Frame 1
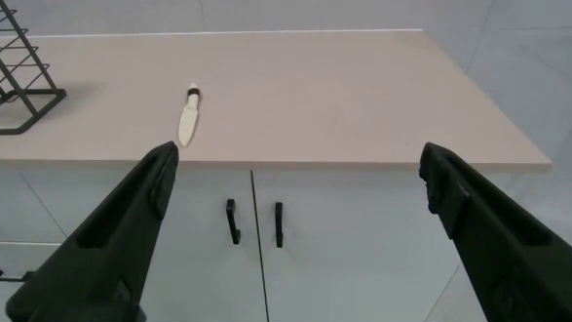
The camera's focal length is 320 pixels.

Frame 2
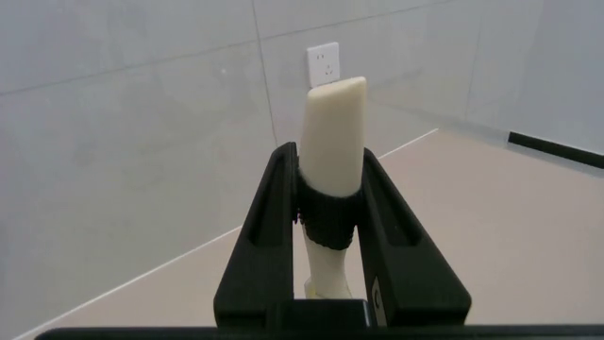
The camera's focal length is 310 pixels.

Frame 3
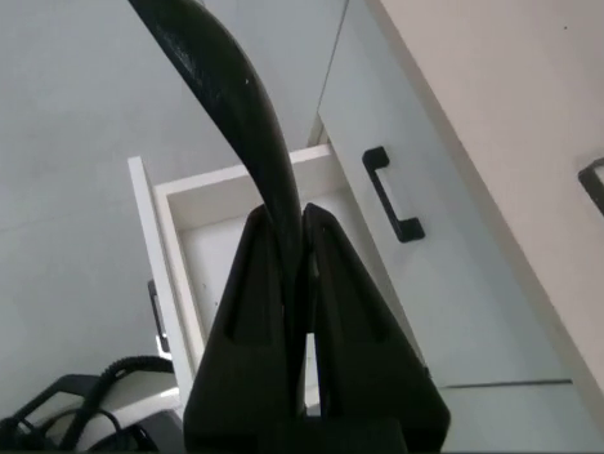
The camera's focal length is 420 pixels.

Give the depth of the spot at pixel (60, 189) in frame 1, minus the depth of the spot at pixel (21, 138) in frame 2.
10.7 cm.

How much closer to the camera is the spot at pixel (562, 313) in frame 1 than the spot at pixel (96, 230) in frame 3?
89.2 cm.

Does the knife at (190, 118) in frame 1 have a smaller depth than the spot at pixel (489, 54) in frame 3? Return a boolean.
False

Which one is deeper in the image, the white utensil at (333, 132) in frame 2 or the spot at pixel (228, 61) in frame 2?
The spot at pixel (228, 61) in frame 2.

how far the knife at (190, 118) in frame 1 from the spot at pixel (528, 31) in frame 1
About 99.2 cm.

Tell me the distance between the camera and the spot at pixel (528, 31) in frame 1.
About 92.4 cm.

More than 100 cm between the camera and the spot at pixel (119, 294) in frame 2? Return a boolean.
False

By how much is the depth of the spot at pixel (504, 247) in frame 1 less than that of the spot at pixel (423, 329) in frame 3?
39.7 cm.

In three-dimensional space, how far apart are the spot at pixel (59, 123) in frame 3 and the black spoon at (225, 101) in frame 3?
About 116.6 cm.

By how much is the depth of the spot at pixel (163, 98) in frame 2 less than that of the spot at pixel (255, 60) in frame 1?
20.8 cm.

